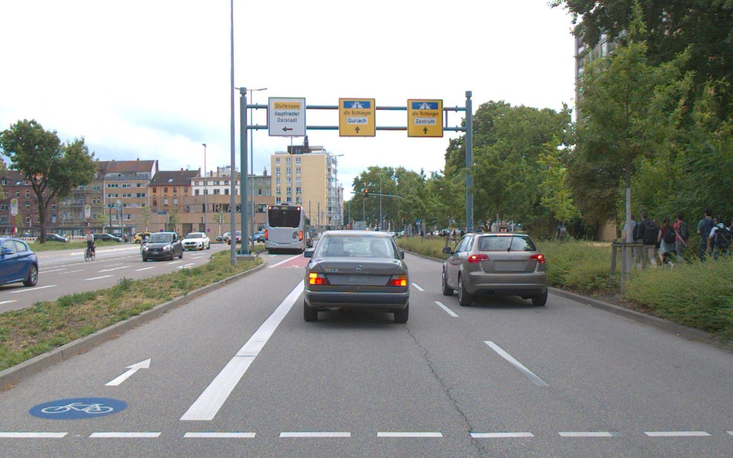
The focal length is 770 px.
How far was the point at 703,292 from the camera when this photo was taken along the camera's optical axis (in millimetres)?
10712

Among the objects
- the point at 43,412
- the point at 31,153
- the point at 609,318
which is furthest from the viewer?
the point at 31,153

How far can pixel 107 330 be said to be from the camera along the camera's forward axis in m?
10.3

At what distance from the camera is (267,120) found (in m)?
35.8

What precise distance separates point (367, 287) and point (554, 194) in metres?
57.5

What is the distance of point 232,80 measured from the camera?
101ft

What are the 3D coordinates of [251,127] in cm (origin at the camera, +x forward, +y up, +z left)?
(3611, 448, 533)

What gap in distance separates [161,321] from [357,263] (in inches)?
131

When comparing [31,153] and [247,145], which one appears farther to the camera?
[31,153]

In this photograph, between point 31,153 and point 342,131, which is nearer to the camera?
point 342,131

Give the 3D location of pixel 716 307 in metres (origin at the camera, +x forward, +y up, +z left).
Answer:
(10.51, -1.03, -4.83)

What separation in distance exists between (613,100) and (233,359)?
1100 centimetres

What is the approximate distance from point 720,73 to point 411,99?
583 inches

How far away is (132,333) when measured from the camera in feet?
35.3

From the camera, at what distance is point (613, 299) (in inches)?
608

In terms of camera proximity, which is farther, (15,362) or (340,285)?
(340,285)

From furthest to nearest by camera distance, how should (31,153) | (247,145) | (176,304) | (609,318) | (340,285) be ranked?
(31,153) → (247,145) → (176,304) → (609,318) → (340,285)

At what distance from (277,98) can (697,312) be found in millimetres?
27791

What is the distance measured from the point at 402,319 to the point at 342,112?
83.3 ft

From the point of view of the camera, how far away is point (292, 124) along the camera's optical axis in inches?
1424

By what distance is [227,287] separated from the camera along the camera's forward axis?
19.1 meters

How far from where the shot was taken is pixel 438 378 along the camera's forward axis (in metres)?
7.89

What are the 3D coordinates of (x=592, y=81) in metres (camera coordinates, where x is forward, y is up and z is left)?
(15.49, 2.84, -4.57)
